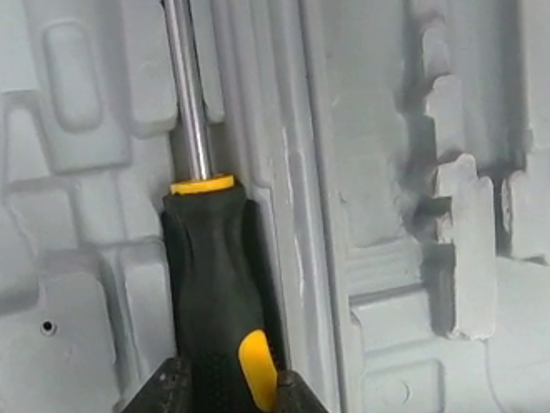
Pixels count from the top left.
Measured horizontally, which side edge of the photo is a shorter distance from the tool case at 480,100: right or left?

Right.

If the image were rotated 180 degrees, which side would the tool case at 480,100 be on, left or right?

Left.

